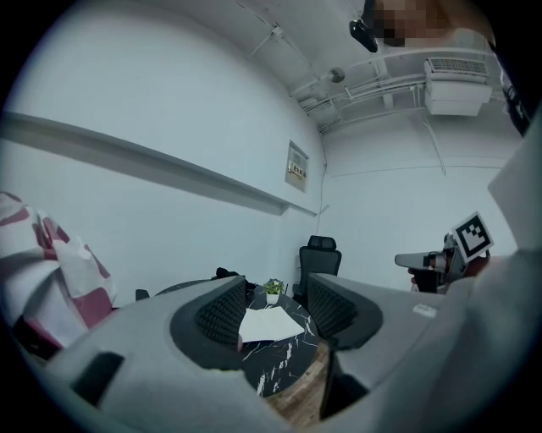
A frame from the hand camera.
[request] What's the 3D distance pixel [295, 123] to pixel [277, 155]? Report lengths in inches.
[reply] Close to 27.2 in.
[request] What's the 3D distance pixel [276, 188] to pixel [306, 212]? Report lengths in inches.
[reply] Close to 27.6 in.
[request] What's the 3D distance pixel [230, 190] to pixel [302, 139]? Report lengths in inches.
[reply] Close to 49.1 in.
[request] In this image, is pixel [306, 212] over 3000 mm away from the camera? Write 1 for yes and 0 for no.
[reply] 0
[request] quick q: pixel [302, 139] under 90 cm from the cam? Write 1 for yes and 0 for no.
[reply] 0
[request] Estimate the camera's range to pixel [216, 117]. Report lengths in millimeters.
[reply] Close to 751 mm.
